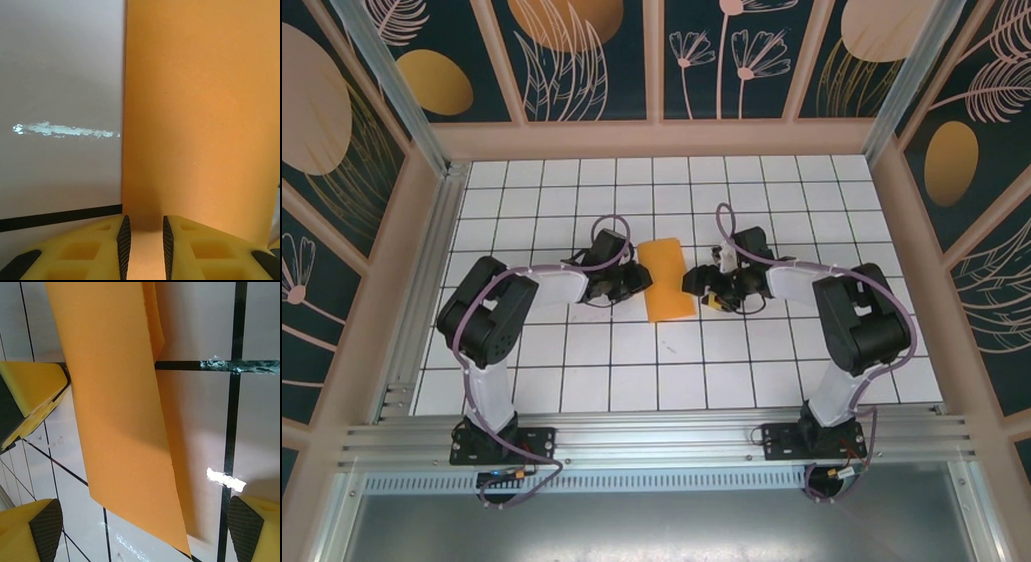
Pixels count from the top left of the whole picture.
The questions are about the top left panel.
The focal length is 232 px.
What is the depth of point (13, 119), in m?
0.07
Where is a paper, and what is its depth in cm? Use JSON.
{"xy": [207, 117], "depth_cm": 11.5}
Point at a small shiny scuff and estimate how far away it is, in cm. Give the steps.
Pixel: (67, 129)
Endpoints: (12, 126), (119, 135)
Apparent span = √((119 − 12)² + (135 − 126)²) = 107 px
Physical span ≈ 3.5 cm
Depth = focal length × physical span / apparent span = 232 × 3.5 / 107 = 7.6 cm
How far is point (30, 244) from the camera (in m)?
0.07
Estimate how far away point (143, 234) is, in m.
0.10
